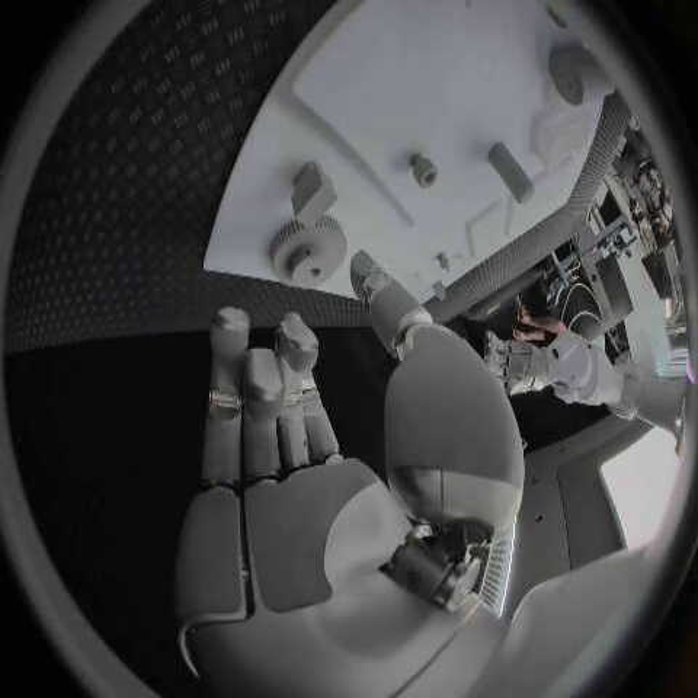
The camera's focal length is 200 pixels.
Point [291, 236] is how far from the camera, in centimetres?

11.6 centimetres

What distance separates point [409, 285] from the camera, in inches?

11.2 inches

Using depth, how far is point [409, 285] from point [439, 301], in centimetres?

21.1 centimetres

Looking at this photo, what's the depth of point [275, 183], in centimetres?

9.0 centimetres

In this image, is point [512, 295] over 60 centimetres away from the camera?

yes

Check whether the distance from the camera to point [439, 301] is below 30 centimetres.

no

